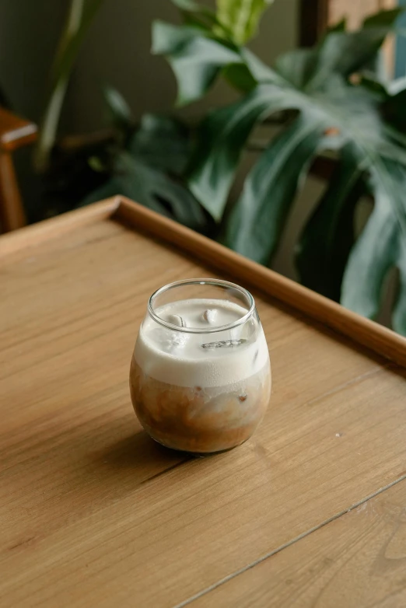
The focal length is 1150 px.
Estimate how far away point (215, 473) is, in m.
0.684
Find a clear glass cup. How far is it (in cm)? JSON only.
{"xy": [200, 366], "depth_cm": 65.1}
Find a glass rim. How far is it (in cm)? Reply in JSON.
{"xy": [201, 283], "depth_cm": 71.8}
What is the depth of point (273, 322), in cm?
82.5
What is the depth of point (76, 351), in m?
0.796
